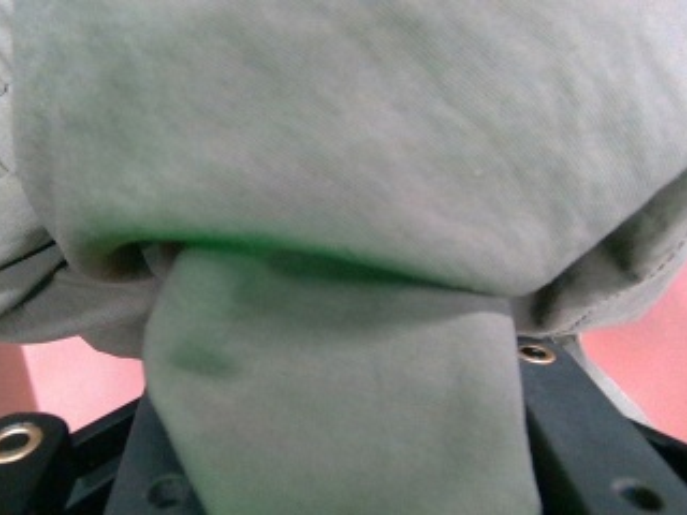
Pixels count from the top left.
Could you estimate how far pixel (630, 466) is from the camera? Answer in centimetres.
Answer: roughly 6.0 centimetres
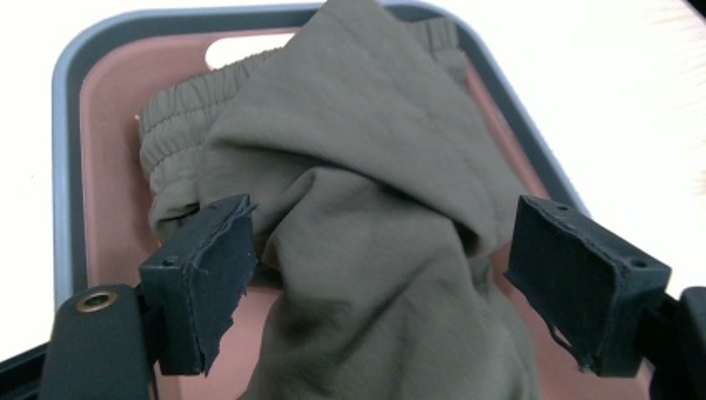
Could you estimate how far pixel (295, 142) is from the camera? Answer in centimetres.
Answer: roughly 12.7 centimetres
